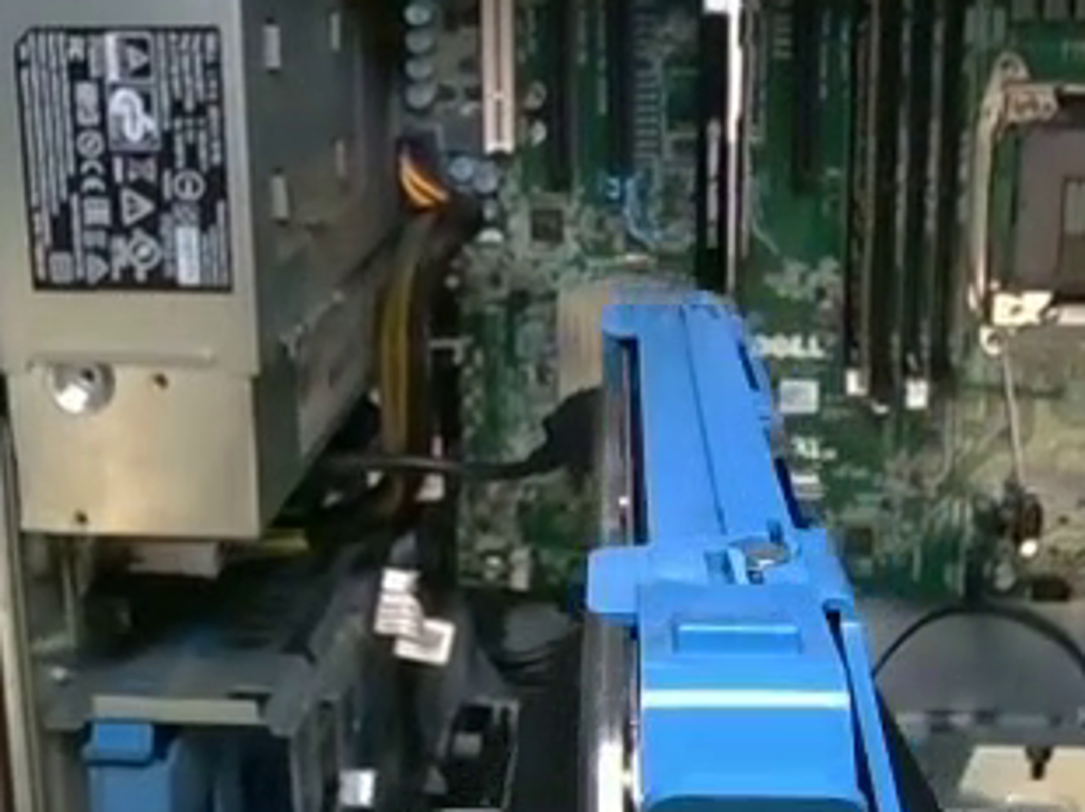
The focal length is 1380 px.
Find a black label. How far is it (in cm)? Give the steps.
Pixel: (124, 124)
Edge pixels: (120, 30), (128, 289)
Apparent size = sqrt((128 - 120)^2 + (289 - 30)^2) = 259 px
Physical size: about 6.3 cm
Distance from the camera = focal length * physical size / apparent size = 1380 * 6.3 / 259 = 33.6 cm
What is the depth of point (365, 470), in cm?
40.8
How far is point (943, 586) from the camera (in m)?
0.50
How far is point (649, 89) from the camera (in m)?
0.47
